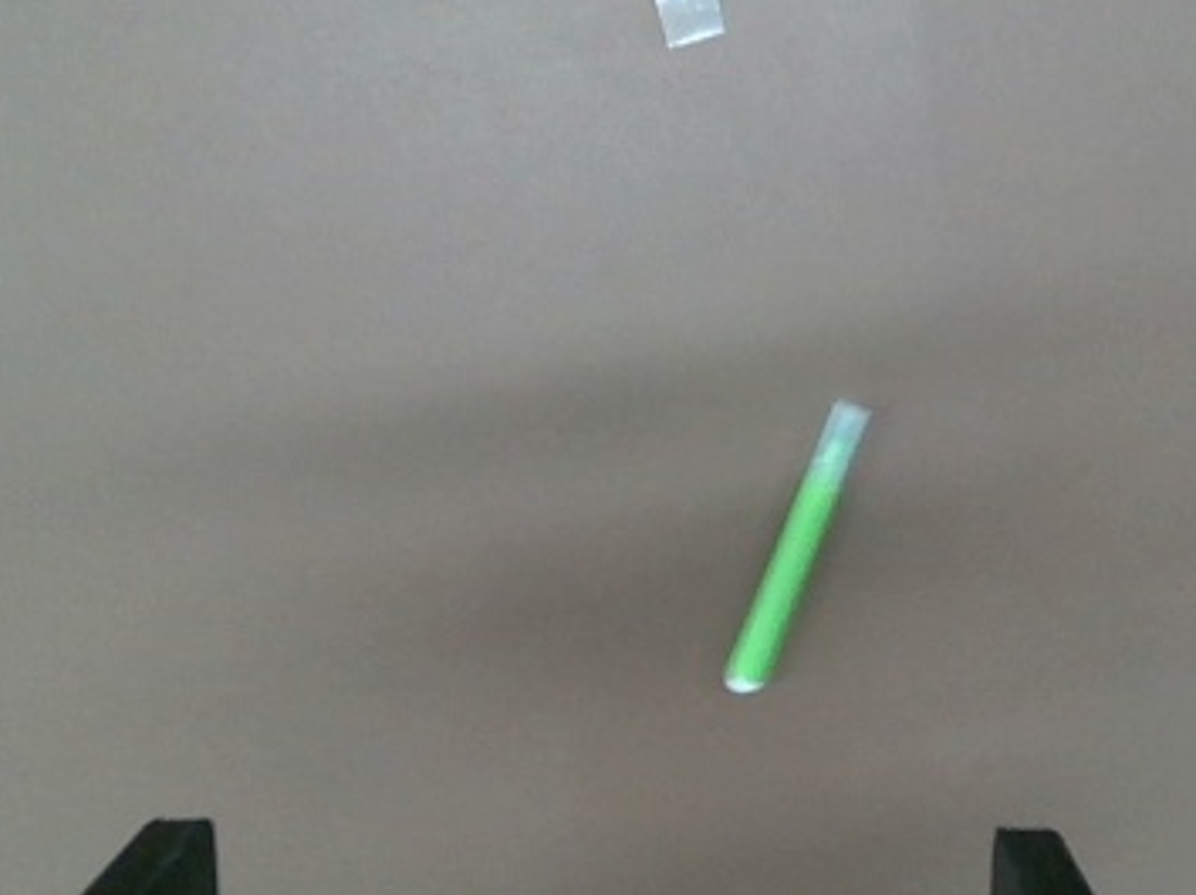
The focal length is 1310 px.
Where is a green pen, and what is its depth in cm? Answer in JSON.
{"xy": [799, 545], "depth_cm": 55.2}
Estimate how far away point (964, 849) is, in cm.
58.7
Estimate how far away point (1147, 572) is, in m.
0.566
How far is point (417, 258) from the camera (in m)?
0.533
